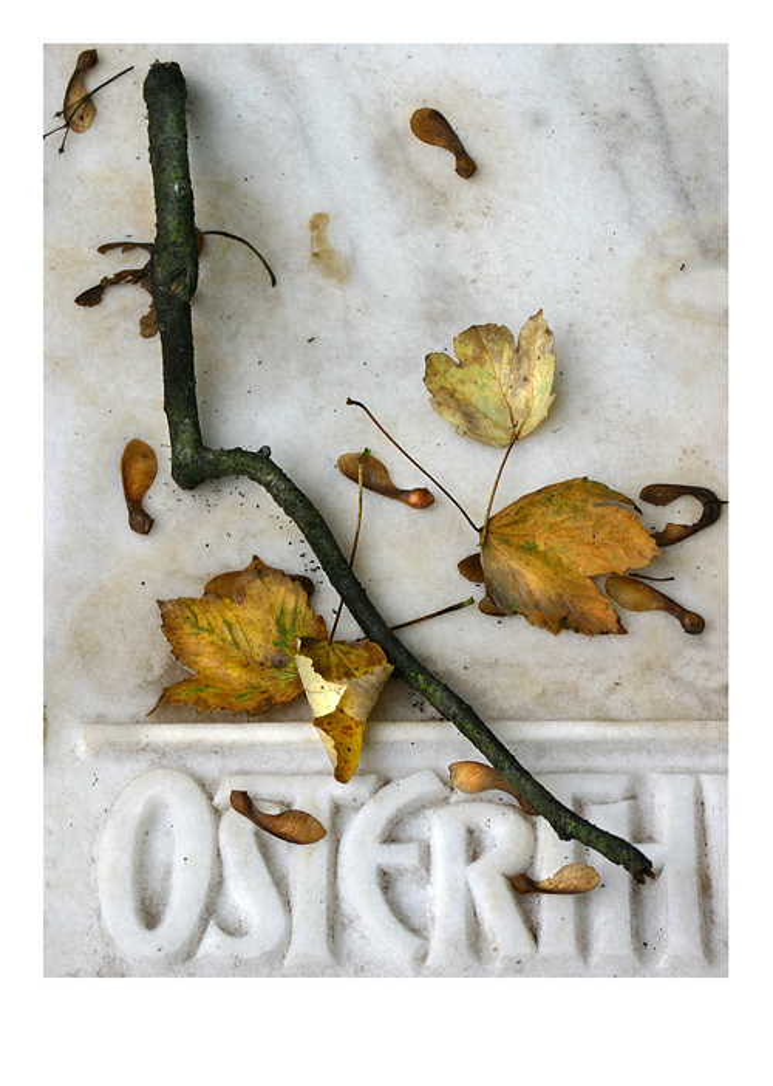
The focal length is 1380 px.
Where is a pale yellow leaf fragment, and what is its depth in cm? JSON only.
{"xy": [342, 693], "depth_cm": 47.2}
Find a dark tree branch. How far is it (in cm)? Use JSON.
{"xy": [274, 478], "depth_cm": 48.1}
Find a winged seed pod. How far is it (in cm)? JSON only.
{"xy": [651, 601], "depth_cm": 49.6}
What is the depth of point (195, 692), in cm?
48.9
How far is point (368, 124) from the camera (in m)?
0.52
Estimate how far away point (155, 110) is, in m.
0.50
